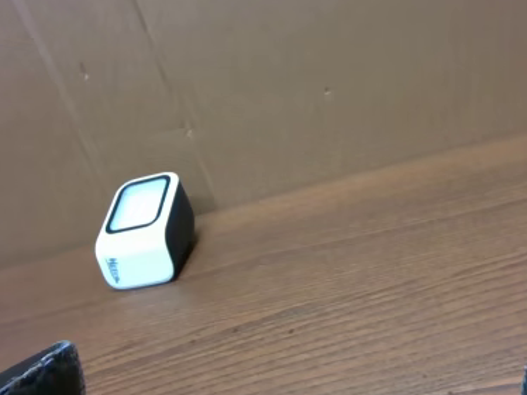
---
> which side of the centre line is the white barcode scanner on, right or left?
Left.
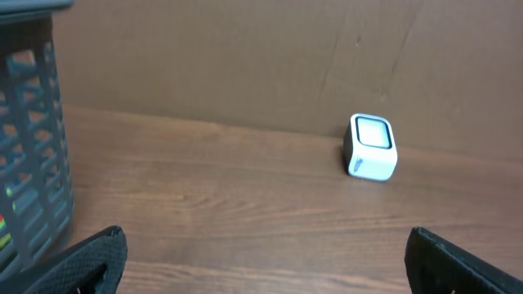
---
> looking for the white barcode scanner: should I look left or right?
Right.
